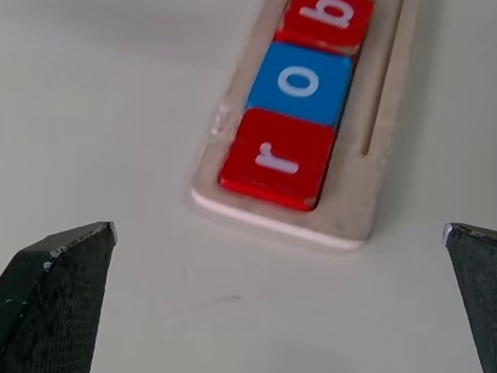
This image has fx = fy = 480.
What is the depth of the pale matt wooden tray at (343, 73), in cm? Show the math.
True size ≈ 6.0 cm
Edge pixels: (242, 51), (403, 87)
Size in the image = sqrt((403 - 242)^2 + (87 - 51)^2) = 165 px
Depth = focal length * true size / size in the image = 480 * 6.0 / 165 = 17.5 cm
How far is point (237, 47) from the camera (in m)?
0.186
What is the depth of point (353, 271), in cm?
14.6
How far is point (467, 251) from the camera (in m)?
0.092
